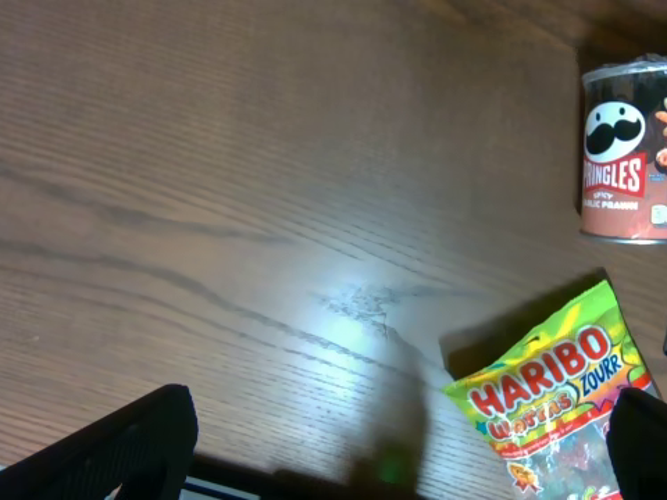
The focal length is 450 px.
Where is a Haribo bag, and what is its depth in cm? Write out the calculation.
Location: (538, 400)
Edges: (506, 459), (644, 366)
Span in pixels = sqrt((644 - 506)^2 + (459 - 366)^2) = 166 px
Physical span: about 12.4 cm
Distance from the camera = focal length * physical span / span in pixels = 450 * 12.4 / 166 = 33.6 cm
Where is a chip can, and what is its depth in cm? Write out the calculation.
Location: (652, 95)
Edges: (647, 242), (649, 57)
Span in pixels = sqrt((649 - 647)^2 + (242 - 57)^2) = 185 px
Physical span: about 10.2 cm
Distance from the camera = focal length * physical span / span in pixels = 450 * 10.2 / 185 = 24.8 cm
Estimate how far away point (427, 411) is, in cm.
36.2
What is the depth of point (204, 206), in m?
0.340
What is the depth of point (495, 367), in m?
0.330
